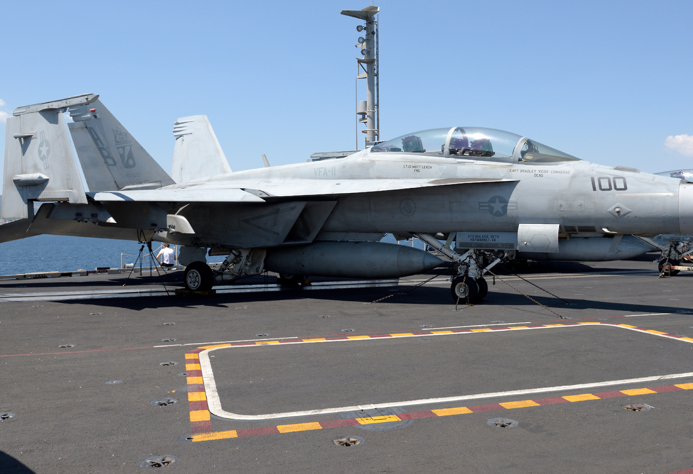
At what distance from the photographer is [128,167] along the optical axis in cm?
1582

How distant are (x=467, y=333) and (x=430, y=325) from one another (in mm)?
826

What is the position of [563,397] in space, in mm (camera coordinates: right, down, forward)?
(2018, 1484, 4981)

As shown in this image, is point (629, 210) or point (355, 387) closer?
point (355, 387)

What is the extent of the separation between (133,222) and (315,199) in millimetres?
4103

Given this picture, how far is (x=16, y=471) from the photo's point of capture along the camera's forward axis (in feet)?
11.9

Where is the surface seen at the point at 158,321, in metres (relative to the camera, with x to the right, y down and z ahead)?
(-3.19, 1.43, 9.53)

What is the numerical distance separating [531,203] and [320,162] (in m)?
5.00

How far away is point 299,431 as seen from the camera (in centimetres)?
426

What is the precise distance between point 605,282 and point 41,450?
14.8m

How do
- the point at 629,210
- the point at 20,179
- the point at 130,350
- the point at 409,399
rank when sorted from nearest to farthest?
the point at 409,399, the point at 130,350, the point at 629,210, the point at 20,179

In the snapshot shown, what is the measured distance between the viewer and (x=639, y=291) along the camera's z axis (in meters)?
13.3

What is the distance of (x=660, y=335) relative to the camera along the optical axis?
307 inches

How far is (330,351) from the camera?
274 inches

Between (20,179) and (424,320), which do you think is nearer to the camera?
(424,320)

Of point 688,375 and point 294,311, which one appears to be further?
point 294,311

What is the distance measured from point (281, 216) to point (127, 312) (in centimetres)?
374

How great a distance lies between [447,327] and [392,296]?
398 centimetres

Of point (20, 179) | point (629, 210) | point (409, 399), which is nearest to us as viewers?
point (409, 399)

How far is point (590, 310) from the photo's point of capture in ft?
33.6

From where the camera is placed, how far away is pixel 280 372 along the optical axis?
19.7 ft

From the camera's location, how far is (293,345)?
288 inches

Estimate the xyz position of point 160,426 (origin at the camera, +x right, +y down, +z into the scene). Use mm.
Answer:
(-1449, 1477, 4413)
